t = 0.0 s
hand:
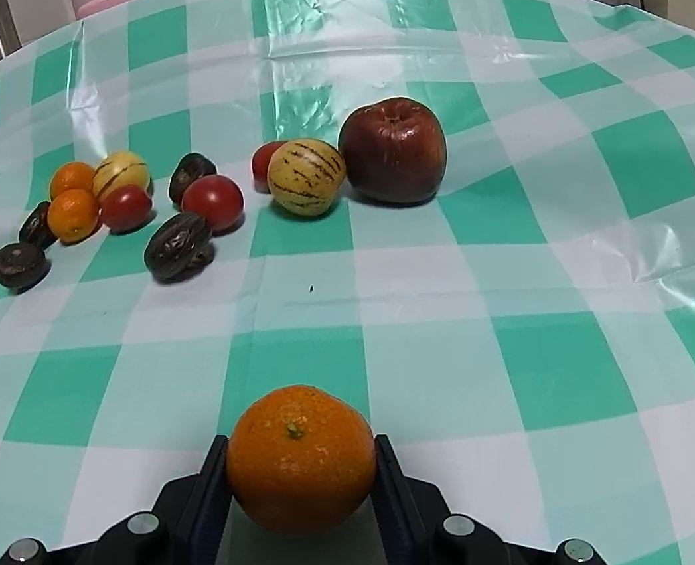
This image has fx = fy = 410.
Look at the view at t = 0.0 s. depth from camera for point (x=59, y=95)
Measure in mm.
The depth is 278 mm.
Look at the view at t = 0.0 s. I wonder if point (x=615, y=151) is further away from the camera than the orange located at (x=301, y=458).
Yep
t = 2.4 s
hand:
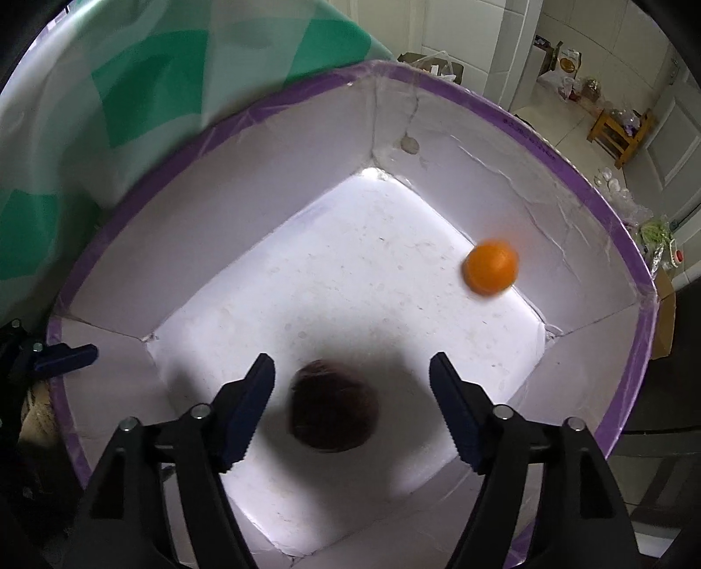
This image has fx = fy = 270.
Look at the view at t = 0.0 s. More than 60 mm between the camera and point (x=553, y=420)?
Yep
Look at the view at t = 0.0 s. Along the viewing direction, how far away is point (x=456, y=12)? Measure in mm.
Depth: 294 mm.
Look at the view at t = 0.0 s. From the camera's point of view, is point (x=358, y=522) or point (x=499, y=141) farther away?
Point (x=499, y=141).
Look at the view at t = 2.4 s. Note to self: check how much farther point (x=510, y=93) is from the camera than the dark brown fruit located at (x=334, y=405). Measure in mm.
It's 619 mm farther away.
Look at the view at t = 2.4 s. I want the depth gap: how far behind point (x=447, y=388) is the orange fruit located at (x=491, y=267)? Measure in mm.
80 mm, approximately.
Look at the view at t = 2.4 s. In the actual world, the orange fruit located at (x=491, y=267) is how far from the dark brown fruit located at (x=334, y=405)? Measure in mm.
Roughly 148 mm in a straight line.
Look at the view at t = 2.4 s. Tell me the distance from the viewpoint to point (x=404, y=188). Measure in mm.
Depth: 238 mm.
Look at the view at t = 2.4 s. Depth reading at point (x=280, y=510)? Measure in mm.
Depth: 148 mm.
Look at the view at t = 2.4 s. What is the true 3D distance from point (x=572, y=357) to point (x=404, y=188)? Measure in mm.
The distance is about 204 mm.
